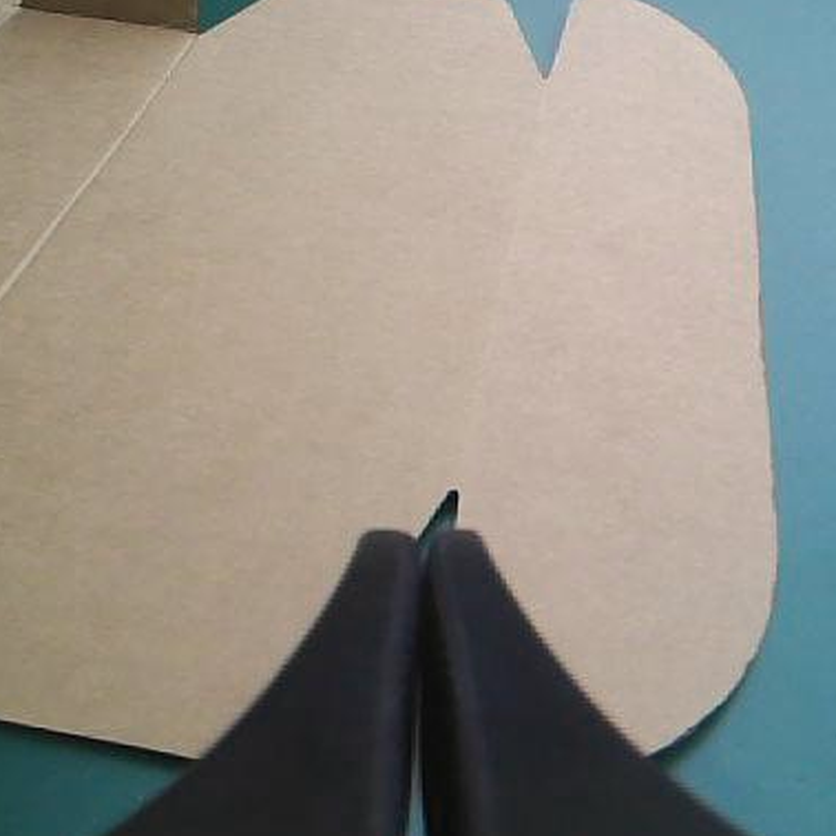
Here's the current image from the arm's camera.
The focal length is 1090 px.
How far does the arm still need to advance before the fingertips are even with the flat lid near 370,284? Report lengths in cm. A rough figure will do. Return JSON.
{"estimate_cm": 30}
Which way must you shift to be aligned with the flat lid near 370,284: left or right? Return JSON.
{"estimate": "left"}
